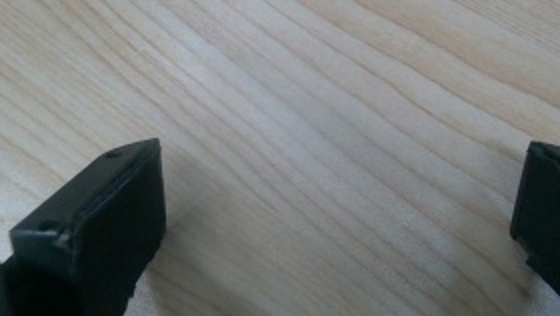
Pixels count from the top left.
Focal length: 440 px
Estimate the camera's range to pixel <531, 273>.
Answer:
From where the picture was taken, pixel <531, 273> is about 11.6 centimetres away.
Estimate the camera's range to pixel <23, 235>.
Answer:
From where the picture was taken, pixel <23, 235> is about 6.2 centimetres away.
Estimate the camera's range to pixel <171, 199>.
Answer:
From where the picture was taken, pixel <171, 199> is about 12.9 centimetres away.
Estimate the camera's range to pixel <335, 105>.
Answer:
From where the picture was taken, pixel <335, 105> is about 13.3 centimetres away.
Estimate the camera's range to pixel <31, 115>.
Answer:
From where the picture was taken, pixel <31, 115> is about 13.8 centimetres away.
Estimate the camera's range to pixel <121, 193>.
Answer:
From where the picture was taken, pixel <121, 193> is about 7.8 centimetres away.
